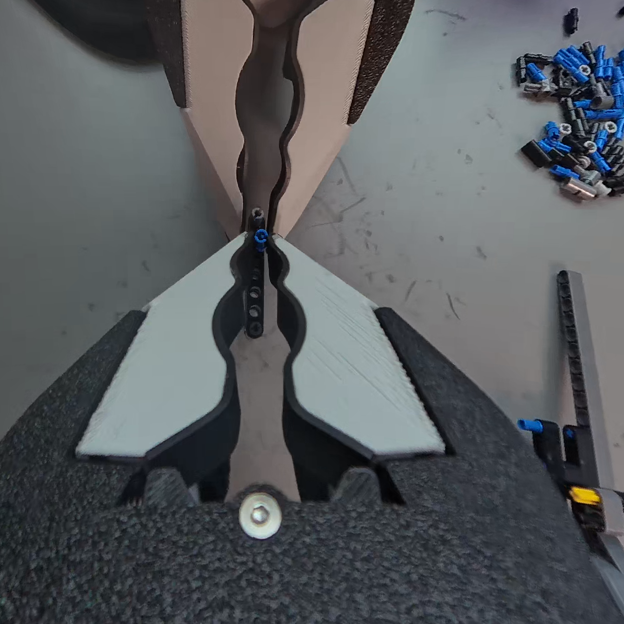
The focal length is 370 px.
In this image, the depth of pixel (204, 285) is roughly 100 millimeters.
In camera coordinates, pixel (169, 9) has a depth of 109 millimeters.
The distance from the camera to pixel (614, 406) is 225 millimeters.
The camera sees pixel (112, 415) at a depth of 67 millimeters.
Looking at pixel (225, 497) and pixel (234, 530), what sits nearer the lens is pixel (234, 530).
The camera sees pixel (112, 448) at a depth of 63 millimeters.
